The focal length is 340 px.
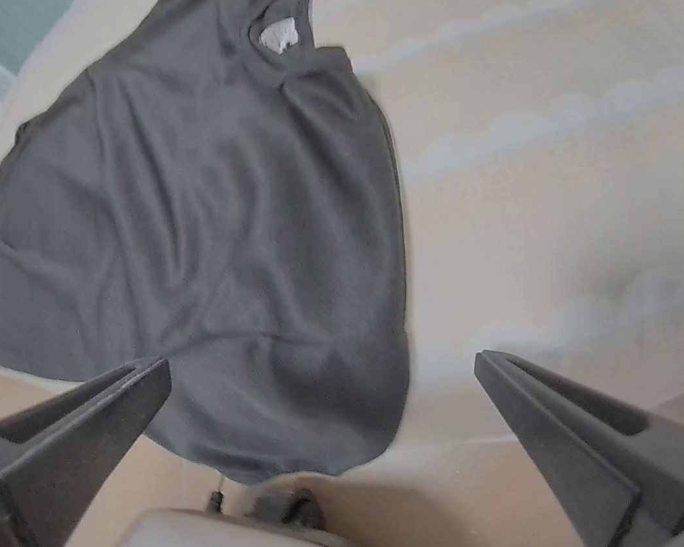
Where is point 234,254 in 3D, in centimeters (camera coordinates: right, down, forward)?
(-5.0, -0.8, 15.3)

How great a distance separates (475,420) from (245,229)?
0.124 metres

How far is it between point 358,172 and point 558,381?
107 millimetres

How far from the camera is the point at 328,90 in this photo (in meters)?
0.150

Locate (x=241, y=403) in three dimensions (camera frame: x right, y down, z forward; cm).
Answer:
(-4.1, 5.6, 14.0)

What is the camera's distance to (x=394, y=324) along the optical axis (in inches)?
4.96

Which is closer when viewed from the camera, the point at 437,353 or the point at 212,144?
the point at 437,353

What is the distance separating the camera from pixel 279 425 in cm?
13.5

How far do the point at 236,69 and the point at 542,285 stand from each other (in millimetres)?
221

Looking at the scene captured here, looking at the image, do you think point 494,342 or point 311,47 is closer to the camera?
point 494,342

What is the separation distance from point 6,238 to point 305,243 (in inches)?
15.36

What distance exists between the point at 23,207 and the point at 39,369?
0.203 m

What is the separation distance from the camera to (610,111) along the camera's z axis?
11.2 centimetres

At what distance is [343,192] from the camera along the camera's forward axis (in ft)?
0.465

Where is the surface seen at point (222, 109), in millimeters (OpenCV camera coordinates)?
(-76, -102, 187)

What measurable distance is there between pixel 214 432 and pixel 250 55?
0.229 m

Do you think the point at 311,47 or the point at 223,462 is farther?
the point at 311,47

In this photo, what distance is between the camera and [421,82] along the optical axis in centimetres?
14.8

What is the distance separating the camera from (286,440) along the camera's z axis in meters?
0.135

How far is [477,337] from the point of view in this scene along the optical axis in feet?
0.384

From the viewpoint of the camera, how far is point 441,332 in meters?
0.122

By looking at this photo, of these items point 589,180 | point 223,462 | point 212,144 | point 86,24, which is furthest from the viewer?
point 86,24

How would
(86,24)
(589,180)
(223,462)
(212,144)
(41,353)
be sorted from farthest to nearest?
(86,24) > (41,353) > (212,144) > (223,462) > (589,180)
